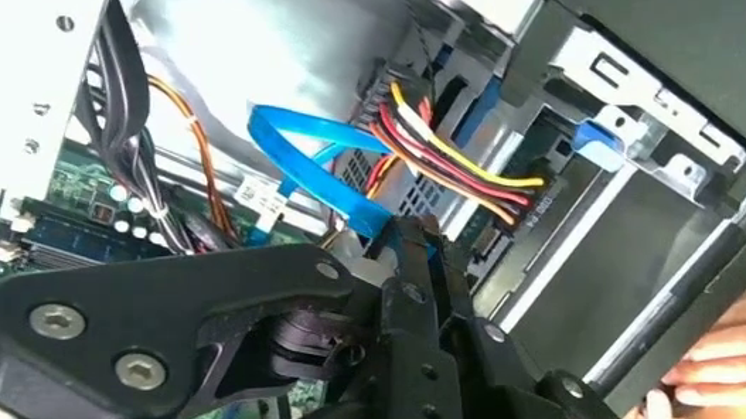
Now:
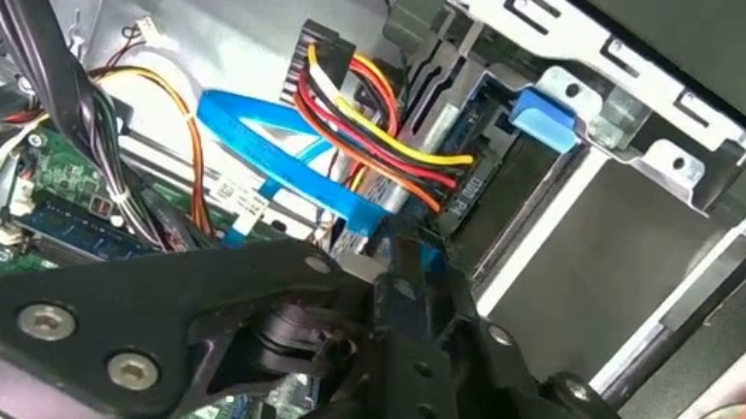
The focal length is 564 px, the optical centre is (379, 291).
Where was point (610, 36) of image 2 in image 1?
[661, 86]
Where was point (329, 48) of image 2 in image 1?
[410, 86]
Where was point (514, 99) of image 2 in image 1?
[573, 130]
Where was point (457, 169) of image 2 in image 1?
[529, 189]
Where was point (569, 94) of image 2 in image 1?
[617, 125]
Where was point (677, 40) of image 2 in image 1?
[709, 89]
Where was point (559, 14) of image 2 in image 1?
[627, 72]
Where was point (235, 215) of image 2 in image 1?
[257, 215]
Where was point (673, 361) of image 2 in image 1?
[681, 322]
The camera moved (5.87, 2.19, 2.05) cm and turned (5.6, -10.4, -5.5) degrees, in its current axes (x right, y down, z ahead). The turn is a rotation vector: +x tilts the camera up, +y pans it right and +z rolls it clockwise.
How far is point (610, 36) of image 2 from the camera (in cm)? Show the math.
Match in image 1: (661, 86)
Lens distortion: small
With the camera's turn undone = (661, 86) rotated by (-5.6, 10.4, 5.5) degrees = (810, 161)
Disparity in x = 810 - 610 = 200 px
Pixels from centre = 810 - 379 = 431 px
Depth = (focal length · move right - pixels from centre · move ahead) / disparity = (564 · 5.87 - 431 · 2.05) / 200 = (3310.68 - 883.55) / 200 = 2427.13 / 200 = 12.1 cm
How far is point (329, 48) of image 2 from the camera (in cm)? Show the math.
Match in image 1: (410, 86)
Lens distortion: small
With the camera's turn undone = (410, 86) rotated by (-5.6, 10.4, 5.5) degrees = (529, 150)
Disparity in x = 529 - 329 = 200 px
Pixels from centre = 529 - 379 = 150 px
Depth = (focal length · move right - pixels from centre · move ahead) / disparity = (564 · 5.87 - 150 · 2.05) / 200 = (3310.68 - 307.5) / 200 = 3003.18 / 200 = 15.0 cm
